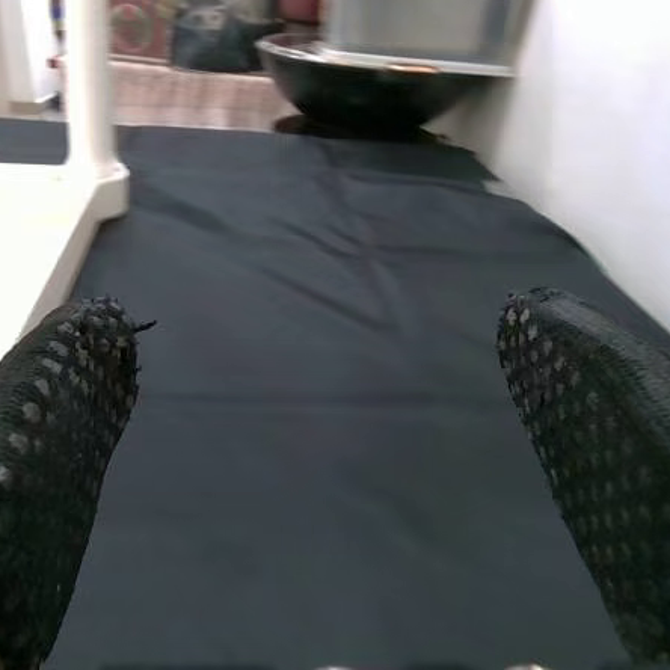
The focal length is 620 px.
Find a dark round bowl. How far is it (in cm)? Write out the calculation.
Pixel: (364, 100)
Opposite edges: (266, 68), (447, 110)
Size in the image = √((447 - 266)² + (110 - 68)²) = 186 px
Actual size ≈ 27.4 cm
Depth = focal length · actual size / size in the image = 620 · 27.4 / 186 = 91.3 cm
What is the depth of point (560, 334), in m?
0.082
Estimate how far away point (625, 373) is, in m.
0.071
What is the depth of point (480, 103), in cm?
91.2
